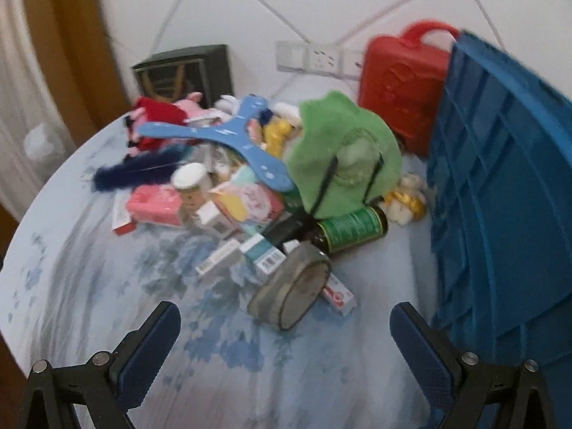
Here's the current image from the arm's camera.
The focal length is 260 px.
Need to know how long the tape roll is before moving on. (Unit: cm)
9.5 cm

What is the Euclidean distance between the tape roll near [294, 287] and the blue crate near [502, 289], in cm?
19.2 cm

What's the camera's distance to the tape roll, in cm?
25.5 cm

